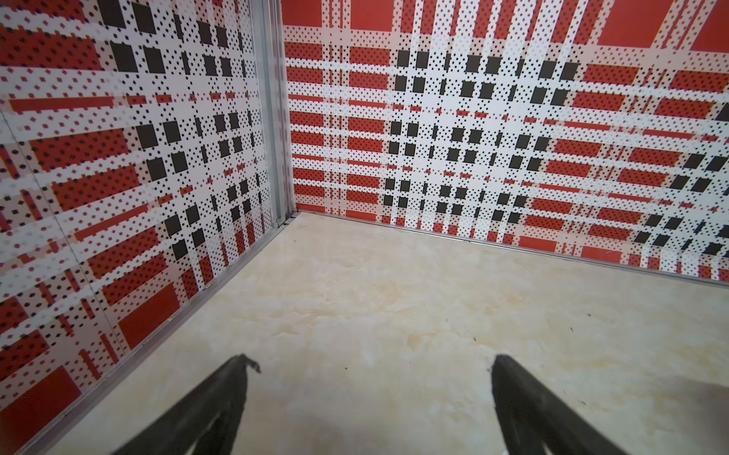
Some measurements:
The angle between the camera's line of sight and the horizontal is 27°.
